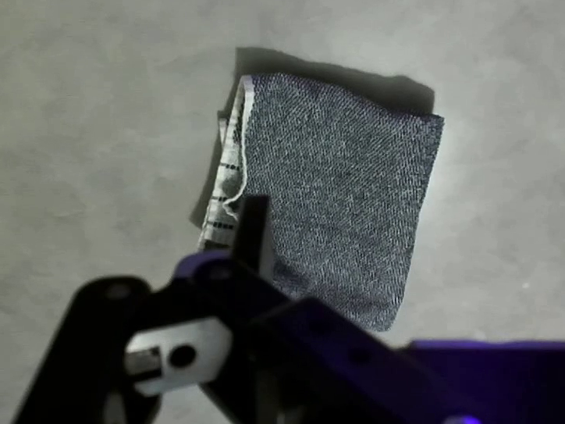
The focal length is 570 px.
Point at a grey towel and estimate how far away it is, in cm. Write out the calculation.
Location: (324, 151)
Endpoints: (218, 175), (416, 222)
Size in the image = sqrt((416 - 218)**2 + (222 - 175)**2) = 204 px
Real size ~ 19.8 cm
Distance = focal length * real size / size in the image = 570 * 19.8 / 204 = 55.3 cm
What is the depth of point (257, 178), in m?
0.551
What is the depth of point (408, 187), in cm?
54.5
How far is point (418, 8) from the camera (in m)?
0.518
